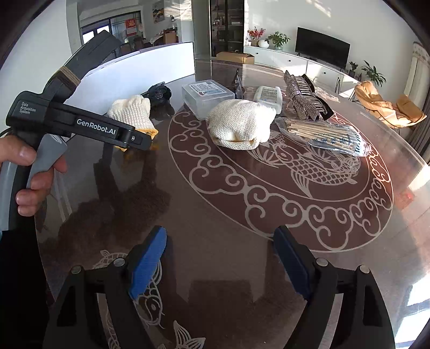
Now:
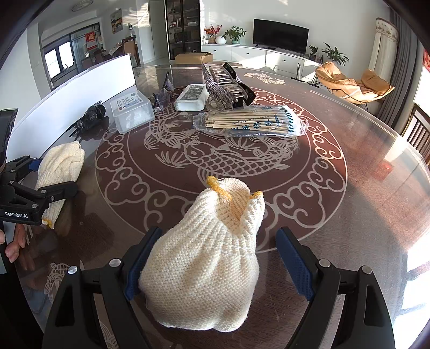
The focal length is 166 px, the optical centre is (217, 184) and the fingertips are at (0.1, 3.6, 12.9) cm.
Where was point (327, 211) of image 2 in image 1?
[381, 224]
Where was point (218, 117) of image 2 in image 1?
[300, 125]
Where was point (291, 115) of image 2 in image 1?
[359, 137]
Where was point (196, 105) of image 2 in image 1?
[276, 108]
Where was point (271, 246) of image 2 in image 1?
[349, 246]
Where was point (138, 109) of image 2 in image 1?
[222, 98]
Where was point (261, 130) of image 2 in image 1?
[336, 146]
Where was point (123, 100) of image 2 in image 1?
[199, 86]
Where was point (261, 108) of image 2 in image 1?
[335, 125]
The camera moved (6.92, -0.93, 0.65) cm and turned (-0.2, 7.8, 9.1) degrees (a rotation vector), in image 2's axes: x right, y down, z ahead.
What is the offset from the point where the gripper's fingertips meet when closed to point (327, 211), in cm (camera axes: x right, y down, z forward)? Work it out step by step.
Same point in image 1: (381, 224)
Lens distortion: too large to triangulate
Depth ≈ 13.0 cm
Right of the camera ≈ 10.3 cm
Down from the camera ≈ 2.5 cm
From the fingertips = (right, down, depth) - fingertips = (10.3, 2.5, 13.0) - (0.1, 3.6, 12.9) = (10.2, -1.1, 0.1) cm
Between the fingers? no
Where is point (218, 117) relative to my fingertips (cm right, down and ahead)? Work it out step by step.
Same point in image 1: (300, 125)
Lens distortion: too large to triangulate
Depth ≈ 19.5 cm
Right of the camera ≈ 0.1 cm
Down from the camera ≈ -8.4 cm
From the fingertips = (right, down, depth) - fingertips = (0.1, -8.4, 19.5) - (0.1, 3.6, 12.9) = (0.0, -12.0, 6.6) cm
Between the fingers? no
